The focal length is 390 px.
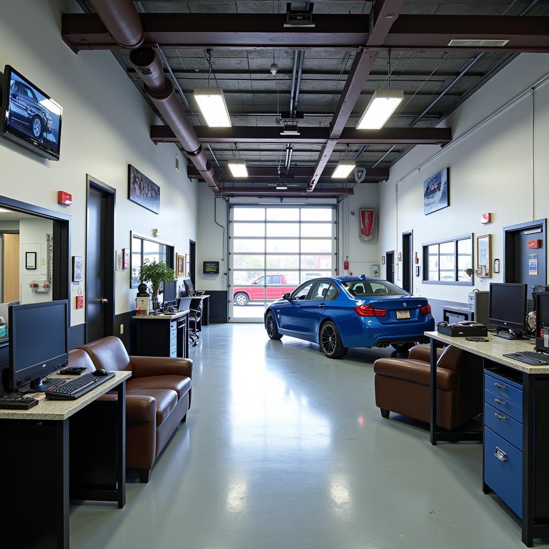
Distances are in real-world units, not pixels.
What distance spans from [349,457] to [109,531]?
1.72m

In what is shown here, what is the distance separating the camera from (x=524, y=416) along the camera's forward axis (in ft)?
7.00

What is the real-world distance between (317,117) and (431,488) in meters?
6.88

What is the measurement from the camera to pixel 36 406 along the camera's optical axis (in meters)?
1.87

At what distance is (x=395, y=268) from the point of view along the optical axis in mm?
10977

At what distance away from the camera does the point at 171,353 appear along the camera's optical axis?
5836mm

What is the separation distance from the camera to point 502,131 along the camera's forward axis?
226 inches

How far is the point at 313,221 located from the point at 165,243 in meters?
5.89

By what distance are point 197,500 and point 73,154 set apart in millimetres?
3526

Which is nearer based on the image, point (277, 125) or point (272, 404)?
point (272, 404)

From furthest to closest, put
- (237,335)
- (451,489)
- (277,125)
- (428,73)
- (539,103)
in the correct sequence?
(237,335)
(277,125)
(428,73)
(539,103)
(451,489)

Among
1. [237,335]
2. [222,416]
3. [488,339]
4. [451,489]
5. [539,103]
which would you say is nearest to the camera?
[451,489]

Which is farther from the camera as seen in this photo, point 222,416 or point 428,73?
point 428,73

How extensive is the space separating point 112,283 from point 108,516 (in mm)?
3406

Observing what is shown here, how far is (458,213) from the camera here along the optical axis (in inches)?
285

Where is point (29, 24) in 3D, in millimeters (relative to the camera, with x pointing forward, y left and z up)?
(3281, 2057, 2093)

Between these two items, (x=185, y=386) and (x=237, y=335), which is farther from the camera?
(x=237, y=335)

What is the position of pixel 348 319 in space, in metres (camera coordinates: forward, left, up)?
(6.13, -1.15, -0.70)

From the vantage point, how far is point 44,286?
3.71 metres

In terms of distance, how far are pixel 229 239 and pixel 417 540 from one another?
1099 cm

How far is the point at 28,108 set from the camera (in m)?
3.09

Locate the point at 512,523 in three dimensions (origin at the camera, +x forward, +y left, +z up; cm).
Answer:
(223, -135, -142)

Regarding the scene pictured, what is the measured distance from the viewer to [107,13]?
10.9 feet
